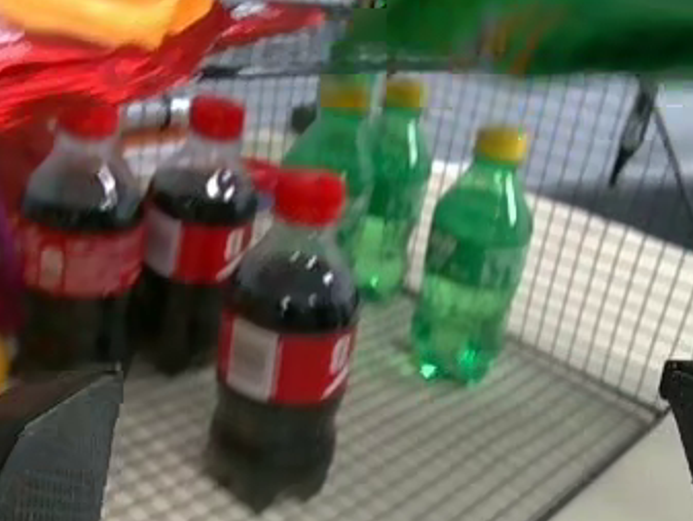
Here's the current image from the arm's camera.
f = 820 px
Which one is closer to the lens, the spot at pixel [303, 484] or the spot at pixel [447, 466], in this image? -> The spot at pixel [303, 484]
how far is the spot at pixel [210, 215] from the spot at pixel [463, 178] in real life
Use cm. Round it. -> Approximately 15 cm
Report the depth value at the spot at pixel [161, 13]. Use cm. Round it. -> Approximately 23 cm
What's the spatial distance between the spot at pixel [303, 484] and the spot at pixel [161, 13] (cm)? Round it. -> Approximately 23 cm
Compared with the spot at pixel [229, 192], is the spot at pixel [7, 495] farther from the camera? True or false? -> False
Okay, the spot at pixel [463, 178] versus the spot at pixel [210, 215]: which one's closer to the camera? -> The spot at pixel [210, 215]
How far would I have to move to get from the spot at pixel [229, 192] to the spot at pixel [7, 495] in a straight line (cm)? Round it. -> Approximately 35 cm
